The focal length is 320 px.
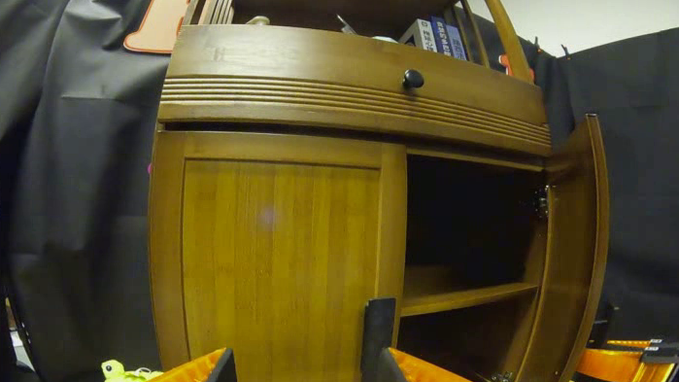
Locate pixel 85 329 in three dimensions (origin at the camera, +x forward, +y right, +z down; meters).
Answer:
(0.441, -0.546, 0.332)

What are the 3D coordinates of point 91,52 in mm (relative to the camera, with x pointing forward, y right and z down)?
(474, -549, -382)

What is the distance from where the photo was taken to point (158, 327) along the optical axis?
24.4cm

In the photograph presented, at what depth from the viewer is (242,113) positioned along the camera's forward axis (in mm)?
287

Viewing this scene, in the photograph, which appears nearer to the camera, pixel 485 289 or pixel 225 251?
pixel 225 251

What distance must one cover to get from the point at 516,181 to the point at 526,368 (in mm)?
364

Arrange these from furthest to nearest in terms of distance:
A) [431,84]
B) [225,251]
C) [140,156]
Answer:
1. [140,156]
2. [431,84]
3. [225,251]

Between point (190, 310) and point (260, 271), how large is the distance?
8.5 centimetres

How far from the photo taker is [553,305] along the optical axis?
0.359 meters

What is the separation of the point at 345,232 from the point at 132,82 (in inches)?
24.23

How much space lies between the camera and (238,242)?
0.281 meters

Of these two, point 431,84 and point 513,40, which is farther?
point 513,40

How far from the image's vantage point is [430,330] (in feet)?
2.231

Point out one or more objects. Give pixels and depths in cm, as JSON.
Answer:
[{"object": "small black knob", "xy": [413, 79], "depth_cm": 33.0}, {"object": "shoe cabinet", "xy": [312, 247], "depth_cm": 30.0}, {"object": "shelf", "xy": [462, 295], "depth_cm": 36.6}, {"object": "small yellow-green toy", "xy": [122, 374], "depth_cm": 30.6}]

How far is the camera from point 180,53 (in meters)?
0.278

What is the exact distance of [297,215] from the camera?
299 millimetres

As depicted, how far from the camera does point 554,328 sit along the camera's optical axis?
0.346m

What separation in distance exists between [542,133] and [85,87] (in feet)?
2.847
